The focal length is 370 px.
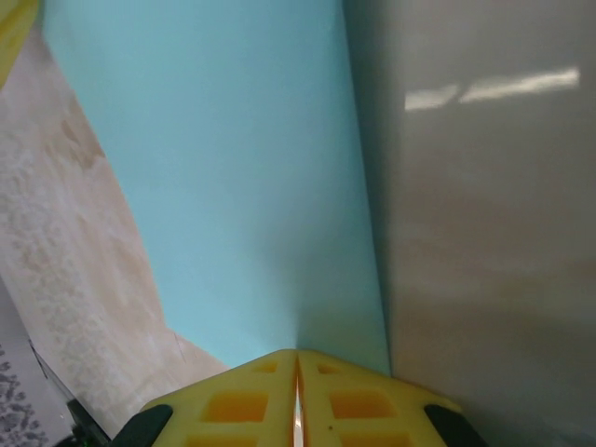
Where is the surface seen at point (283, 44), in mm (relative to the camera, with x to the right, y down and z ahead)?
(-3, -32, 63)

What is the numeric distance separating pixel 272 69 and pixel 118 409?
287mm

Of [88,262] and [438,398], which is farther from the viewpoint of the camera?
[88,262]

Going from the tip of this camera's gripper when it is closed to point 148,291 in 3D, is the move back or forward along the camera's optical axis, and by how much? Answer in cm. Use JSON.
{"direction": "forward", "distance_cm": 5.0}

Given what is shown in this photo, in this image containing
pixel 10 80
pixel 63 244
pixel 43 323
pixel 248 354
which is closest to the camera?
pixel 248 354

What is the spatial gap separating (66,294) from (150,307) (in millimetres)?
142

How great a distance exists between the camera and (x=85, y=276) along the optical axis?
0.654 ft

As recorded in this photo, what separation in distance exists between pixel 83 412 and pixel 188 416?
42.2 cm

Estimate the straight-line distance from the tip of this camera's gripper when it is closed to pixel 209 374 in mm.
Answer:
54

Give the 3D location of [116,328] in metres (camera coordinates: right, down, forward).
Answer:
(-0.097, 0.054, 0.194)

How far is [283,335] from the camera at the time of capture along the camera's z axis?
94mm

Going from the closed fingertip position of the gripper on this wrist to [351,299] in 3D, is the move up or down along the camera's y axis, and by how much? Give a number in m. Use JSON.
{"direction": "up", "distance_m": 0.021}

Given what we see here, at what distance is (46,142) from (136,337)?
10.0 cm

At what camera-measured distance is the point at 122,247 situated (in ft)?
0.481

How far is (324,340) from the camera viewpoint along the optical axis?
0.273ft

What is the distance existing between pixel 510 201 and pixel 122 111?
10.5 centimetres

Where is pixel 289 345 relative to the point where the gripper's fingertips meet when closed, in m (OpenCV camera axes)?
(-0.003, -0.005, 0.000)

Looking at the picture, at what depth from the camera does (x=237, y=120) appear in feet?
0.254

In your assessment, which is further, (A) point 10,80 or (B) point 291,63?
(A) point 10,80

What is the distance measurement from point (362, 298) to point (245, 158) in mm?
38

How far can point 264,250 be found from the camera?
87 mm

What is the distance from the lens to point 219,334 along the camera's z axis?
117 millimetres

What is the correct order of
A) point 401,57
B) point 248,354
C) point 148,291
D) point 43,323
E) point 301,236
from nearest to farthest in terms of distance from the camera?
point 401,57
point 301,236
point 248,354
point 148,291
point 43,323

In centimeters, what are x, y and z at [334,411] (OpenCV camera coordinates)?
(0.7, 3.5, 6.9)

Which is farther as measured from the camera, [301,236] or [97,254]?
[97,254]

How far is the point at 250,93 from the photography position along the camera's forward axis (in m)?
0.072

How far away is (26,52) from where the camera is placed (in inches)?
5.66
